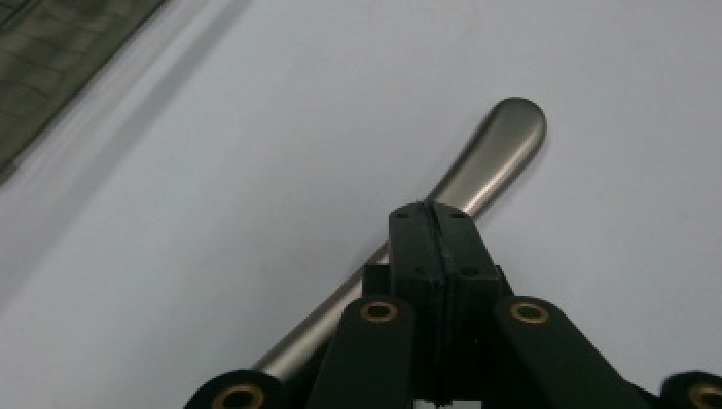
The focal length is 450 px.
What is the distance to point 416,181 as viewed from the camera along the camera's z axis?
0.130 meters

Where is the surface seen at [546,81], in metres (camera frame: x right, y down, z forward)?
(0.060, -0.040, 0.141)

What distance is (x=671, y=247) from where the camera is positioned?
0.111 metres

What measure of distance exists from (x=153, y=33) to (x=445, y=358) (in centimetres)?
16.3

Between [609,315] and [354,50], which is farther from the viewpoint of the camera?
[354,50]

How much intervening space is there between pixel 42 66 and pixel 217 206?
72 millimetres

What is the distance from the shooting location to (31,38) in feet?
0.457

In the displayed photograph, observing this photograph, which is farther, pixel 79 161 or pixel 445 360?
pixel 79 161

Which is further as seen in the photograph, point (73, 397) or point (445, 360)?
point (73, 397)

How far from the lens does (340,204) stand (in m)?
0.129

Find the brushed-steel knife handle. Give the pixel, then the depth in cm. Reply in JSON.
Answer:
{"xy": [486, 155], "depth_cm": 12.8}

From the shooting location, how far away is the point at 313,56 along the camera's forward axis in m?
0.158

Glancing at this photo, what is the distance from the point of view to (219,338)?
0.379 feet

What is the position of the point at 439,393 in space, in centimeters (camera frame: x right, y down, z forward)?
(1.3, 3.2, 7.4)

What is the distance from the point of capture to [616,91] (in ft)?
0.444

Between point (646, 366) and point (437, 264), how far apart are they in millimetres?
64

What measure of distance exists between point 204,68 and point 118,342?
3.72 inches

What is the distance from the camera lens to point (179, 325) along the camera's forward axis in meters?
0.118
